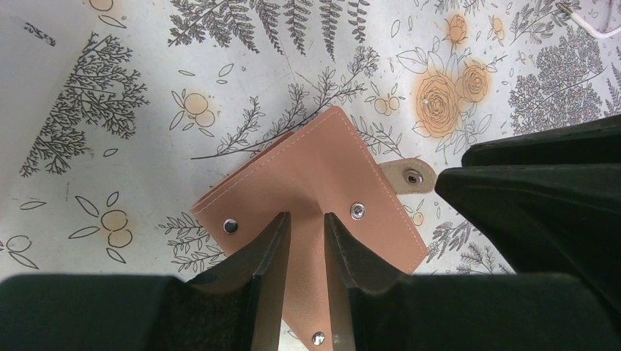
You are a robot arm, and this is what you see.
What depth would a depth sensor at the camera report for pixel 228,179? About 14.4 cm
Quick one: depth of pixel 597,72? About 30.0 cm
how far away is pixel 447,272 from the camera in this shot About 21.9 cm
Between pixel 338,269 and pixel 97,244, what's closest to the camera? Pixel 338,269
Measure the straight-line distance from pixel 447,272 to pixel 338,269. About 16.3 cm
